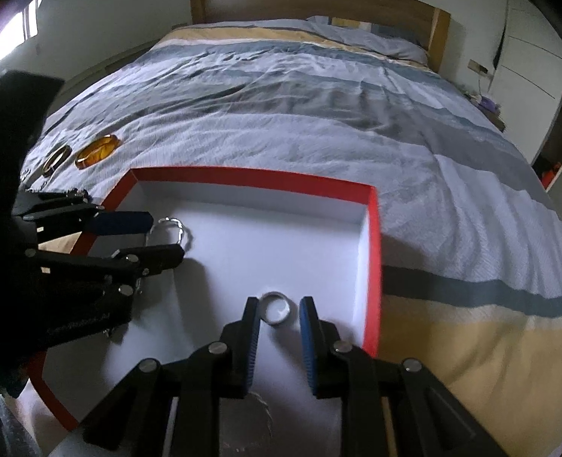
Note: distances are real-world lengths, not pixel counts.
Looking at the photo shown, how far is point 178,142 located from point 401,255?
26.0cm

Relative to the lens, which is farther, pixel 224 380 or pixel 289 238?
pixel 289 238

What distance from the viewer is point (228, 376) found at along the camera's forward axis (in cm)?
6.4

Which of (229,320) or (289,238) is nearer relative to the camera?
(229,320)

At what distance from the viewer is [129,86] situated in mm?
478

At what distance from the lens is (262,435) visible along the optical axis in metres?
0.088

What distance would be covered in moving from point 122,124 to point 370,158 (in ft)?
1.247

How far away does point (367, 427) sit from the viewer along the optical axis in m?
0.039

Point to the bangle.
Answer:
(181, 230)

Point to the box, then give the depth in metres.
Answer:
(245, 173), 0.158 metres

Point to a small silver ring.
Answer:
[276, 322]

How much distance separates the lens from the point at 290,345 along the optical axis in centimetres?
12.1

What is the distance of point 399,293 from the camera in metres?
0.135

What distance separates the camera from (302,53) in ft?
2.134

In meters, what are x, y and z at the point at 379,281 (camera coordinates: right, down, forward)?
(0.048, 0.025, 0.103)

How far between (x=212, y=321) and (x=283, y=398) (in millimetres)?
62

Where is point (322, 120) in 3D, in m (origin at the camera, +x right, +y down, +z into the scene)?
(0.051, -0.135, 0.264)

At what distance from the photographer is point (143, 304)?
13.4 cm

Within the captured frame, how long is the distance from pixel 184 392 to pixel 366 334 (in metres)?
0.084

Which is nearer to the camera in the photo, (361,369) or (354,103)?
(361,369)
